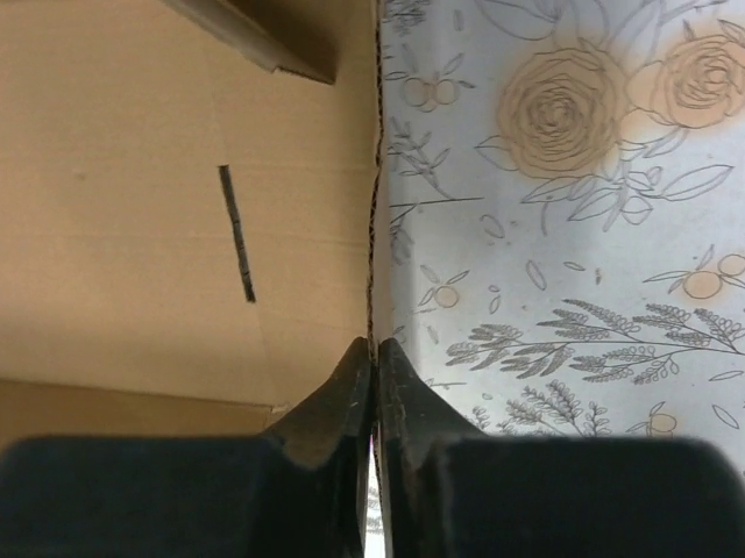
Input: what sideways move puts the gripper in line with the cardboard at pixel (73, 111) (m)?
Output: Left: 0.118 meters.
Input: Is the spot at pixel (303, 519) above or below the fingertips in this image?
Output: Below.
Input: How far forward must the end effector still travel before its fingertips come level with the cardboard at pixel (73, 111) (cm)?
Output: Roughly 9.5 centimeters.
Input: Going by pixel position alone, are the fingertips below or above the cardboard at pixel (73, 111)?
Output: Below.
